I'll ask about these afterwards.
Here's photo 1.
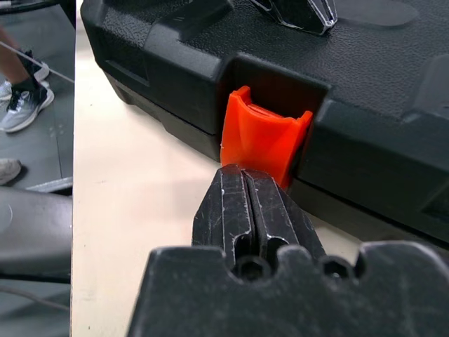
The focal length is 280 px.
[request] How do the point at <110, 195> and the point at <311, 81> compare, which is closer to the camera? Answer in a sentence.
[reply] Looking at the point at <110, 195> and the point at <311, 81>, the camera sits closer to the point at <311, 81>.
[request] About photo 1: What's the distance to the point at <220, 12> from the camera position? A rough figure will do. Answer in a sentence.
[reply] In camera coordinates, the point at <220, 12> has a depth of 11 cm.
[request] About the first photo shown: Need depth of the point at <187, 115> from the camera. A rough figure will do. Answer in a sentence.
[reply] The scene depth at the point at <187, 115> is 12 cm.
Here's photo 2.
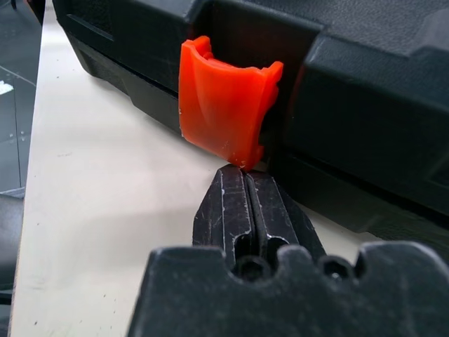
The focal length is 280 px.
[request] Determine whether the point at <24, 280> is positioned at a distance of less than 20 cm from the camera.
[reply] yes
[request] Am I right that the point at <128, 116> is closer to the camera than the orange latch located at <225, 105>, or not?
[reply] no
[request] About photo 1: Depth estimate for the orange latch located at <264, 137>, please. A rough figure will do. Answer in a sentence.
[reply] The camera sees the orange latch located at <264, 137> at a depth of 9 cm.
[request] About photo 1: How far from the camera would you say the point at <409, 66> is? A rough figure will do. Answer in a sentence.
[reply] The distance between the lens and the point at <409, 66> is 9 cm.
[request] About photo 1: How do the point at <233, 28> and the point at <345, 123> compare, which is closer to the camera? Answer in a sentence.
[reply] In the depth comparison of the point at <233, 28> and the point at <345, 123>, the closer one is the point at <345, 123>.
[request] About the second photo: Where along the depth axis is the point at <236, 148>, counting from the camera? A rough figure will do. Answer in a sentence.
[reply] Measured from the camera, the point at <236, 148> is 8 cm away.
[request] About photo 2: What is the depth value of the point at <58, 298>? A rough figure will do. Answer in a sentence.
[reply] The point at <58, 298> lies at roughly 8 cm from the camera.
